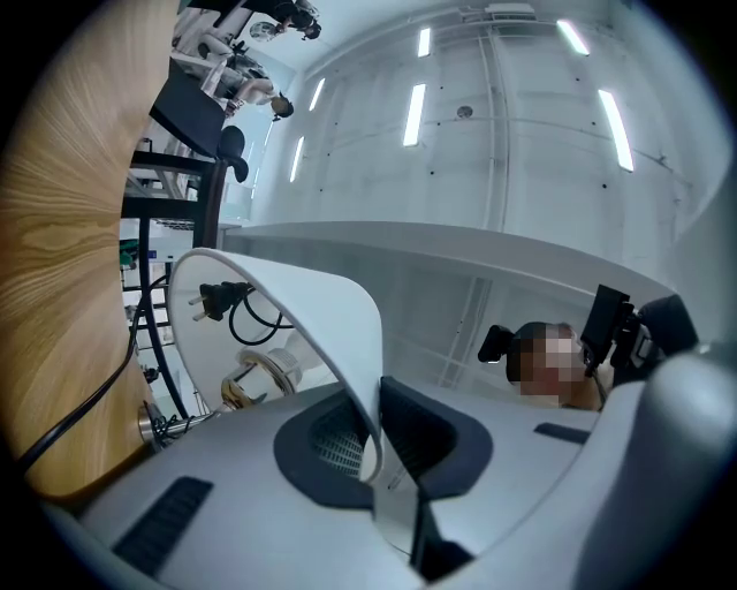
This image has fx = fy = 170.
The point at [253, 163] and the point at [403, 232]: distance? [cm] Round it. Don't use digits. Five hundred thirty-six centimetres
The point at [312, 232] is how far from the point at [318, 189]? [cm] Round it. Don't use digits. Three hundred one centimetres
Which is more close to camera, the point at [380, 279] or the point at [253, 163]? The point at [380, 279]
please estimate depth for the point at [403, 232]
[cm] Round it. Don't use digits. One hundred thirty-one centimetres
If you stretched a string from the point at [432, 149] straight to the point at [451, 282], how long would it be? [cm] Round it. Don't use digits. Two hundred thirty centimetres
